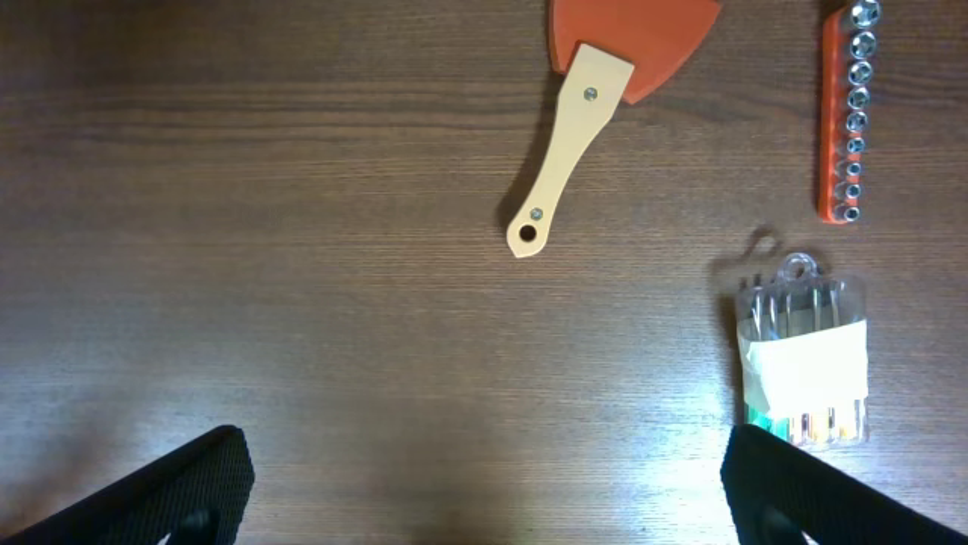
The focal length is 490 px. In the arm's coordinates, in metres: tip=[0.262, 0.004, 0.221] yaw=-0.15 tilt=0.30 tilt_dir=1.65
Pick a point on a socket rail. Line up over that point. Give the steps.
Socket rail: pixel (846, 112)
Going straight down, the gripper lands at: (505, 275)
Error right in the picture ≈ 0.194 m
Error up in the picture ≈ 0.100 m
Picture right, in the arm's axes = (cos(yaw), sin(yaw)) = (cos(-0.15), sin(-0.15)) = (0.989, -0.149)
Picture up, in the arm's axes = (-sin(yaw), cos(yaw)) = (0.149, 0.989)
Move = error right · picture right + error up · picture up = 0.194 · (0.989, -0.149) + 0.100 · (0.149, 0.989) = (0.207, 0.070) m
Goal = tip + move = (0.262, 0.004) + (0.207, 0.070) = (0.469, 0.074) m
Distance to move = √(0.207² + 0.070²) = 0.219 m
Lined up before moving (within 0.02 m)? 0.219 ≥ 0.02, so no
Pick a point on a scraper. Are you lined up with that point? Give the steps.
Scraper: pixel (583, 138)
Going straight down, the gripper lands at: (505, 275)
Error right in the picture ≈ 0.045 m
Error up in the picture ≈ 0.086 m
Picture right, in the arm's axes = (cos(yaw), sin(yaw)) = (cos(-0.15), sin(-0.15)) = (0.989, -0.149)
Picture up, in the arm's axes = (-sin(yaw), cos(yaw)) = (0.149, 0.989)
Move = error right · picture right + error up · picture up = 0.045 · (0.989, -0.149) + 0.086 · (0.149, 0.989) = (0.057, 0.078) m
Goal = tip + move = (0.262, 0.004) + (0.057, 0.078) = (0.319, 0.082) m
Distance to move = √(0.057² + 0.078²) = 0.097 m
Lined up (within 0.02 m)? 0.097 ≥ 0.02, so no
